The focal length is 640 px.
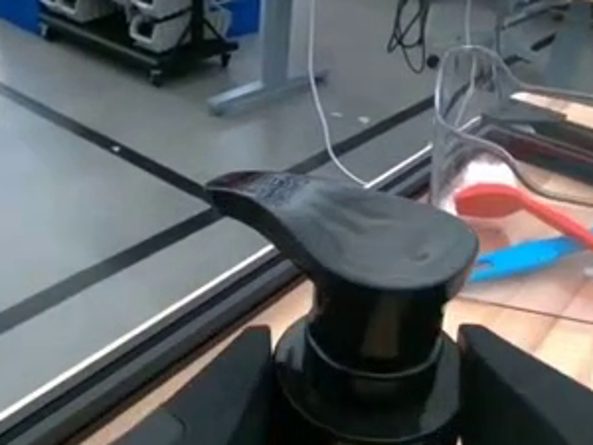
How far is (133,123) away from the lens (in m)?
2.510

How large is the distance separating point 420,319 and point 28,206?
6.799ft

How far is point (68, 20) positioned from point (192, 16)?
0.657 m

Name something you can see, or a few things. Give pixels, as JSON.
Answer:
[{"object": "clear bottle", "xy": [354, 283]}]

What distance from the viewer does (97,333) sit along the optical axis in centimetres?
154.5

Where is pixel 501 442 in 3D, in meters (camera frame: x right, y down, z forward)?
(0.027, 0.029, 0.082)

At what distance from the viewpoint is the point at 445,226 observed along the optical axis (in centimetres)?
9.1

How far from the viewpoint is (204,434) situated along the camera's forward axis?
68mm

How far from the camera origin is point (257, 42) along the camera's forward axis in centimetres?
336.1

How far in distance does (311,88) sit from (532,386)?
2.927 m

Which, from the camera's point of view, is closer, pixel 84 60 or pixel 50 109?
pixel 50 109

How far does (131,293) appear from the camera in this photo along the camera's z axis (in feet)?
5.490

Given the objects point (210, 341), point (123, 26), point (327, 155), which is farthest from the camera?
point (123, 26)

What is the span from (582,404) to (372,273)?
1.14 inches

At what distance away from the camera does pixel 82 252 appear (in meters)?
1.806

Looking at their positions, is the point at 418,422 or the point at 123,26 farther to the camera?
the point at 123,26

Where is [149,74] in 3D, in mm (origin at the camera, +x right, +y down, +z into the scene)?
(-643, -647, 2848)

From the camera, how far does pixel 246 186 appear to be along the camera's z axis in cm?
9.4
